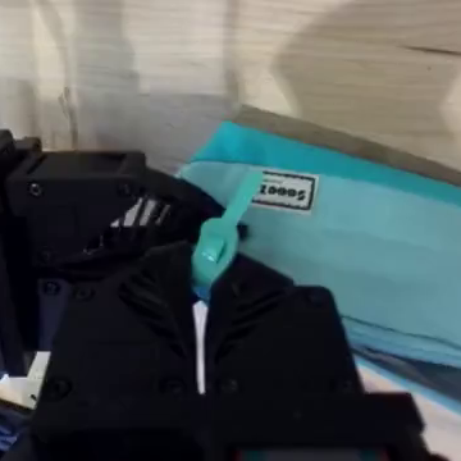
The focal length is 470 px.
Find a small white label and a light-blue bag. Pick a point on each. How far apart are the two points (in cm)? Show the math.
Small white label: at (286, 192), depth: about 21.6 cm
Light-blue bag: at (460, 273), depth: about 21.5 cm
Offset in the image plane: about 8.8 cm
Depth offset = 21.6 - 21.5 = 0.1 cm
Straight-line distance = sqrt(offset in the image plane^2 + depth offset^2) = sqrt(8.8^2 + 0.1^2) = 8.8 cm
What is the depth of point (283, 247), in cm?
21.2
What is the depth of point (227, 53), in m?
0.265
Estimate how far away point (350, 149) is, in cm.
26.7
